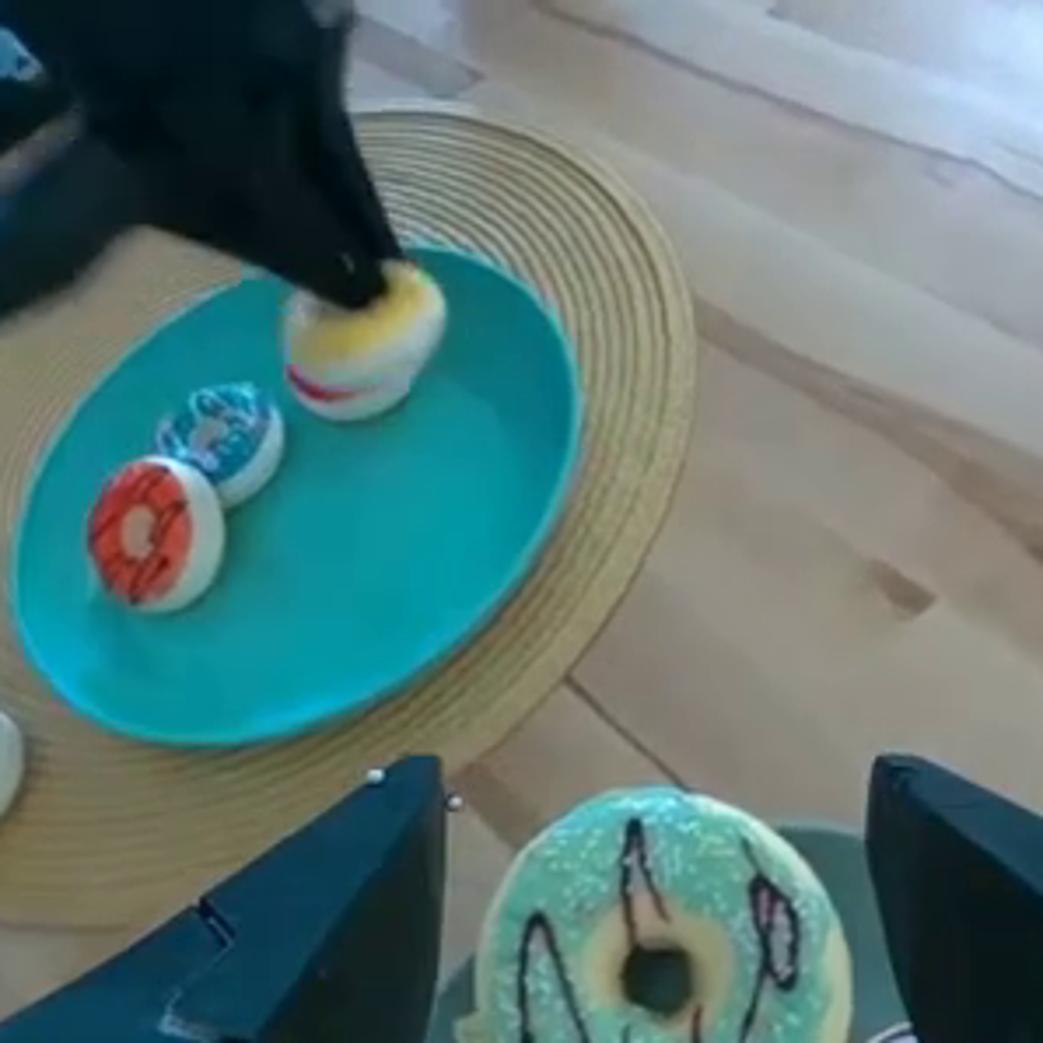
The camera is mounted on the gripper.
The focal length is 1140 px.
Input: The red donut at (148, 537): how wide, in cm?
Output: 4.3 cm.
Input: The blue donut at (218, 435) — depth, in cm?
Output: 39.1 cm.
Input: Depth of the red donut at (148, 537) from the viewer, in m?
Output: 0.360 m.
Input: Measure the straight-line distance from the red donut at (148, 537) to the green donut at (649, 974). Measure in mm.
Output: 212 mm.
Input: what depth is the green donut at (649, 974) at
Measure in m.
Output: 0.256 m.
